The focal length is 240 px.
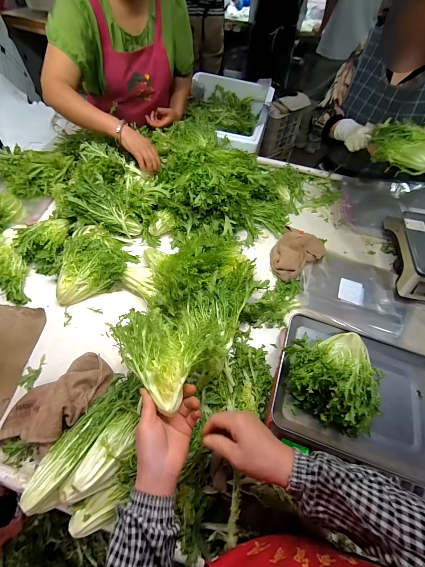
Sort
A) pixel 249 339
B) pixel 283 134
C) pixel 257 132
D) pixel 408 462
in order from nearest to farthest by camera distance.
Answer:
pixel 408 462 → pixel 249 339 → pixel 257 132 → pixel 283 134

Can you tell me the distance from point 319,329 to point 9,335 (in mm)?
747

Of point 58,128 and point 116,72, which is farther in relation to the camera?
point 58,128

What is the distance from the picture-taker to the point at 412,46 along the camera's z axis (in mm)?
762

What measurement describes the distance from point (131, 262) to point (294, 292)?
1.610 feet

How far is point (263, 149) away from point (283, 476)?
6.364ft

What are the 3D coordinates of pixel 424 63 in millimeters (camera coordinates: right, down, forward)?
(662, -687, 759)

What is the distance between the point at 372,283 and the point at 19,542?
1381 mm

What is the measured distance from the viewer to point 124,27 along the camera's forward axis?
748 millimetres

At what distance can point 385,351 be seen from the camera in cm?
52.8

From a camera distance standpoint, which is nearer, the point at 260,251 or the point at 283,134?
the point at 260,251

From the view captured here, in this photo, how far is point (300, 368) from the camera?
460 millimetres

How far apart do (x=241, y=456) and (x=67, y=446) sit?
12.84 inches

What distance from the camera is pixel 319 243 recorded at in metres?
0.761

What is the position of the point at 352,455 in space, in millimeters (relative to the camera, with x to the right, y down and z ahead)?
(245, 301, 426)

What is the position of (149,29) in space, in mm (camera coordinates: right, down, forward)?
(-203, -821, 784)

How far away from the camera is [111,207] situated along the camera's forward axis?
73.6 cm

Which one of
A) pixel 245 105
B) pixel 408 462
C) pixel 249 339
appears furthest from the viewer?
pixel 245 105

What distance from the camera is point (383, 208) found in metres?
0.924

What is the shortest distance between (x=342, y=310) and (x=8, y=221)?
105.1 centimetres

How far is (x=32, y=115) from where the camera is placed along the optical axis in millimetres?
1168

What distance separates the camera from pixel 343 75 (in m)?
0.859

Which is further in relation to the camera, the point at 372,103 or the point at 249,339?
the point at 372,103
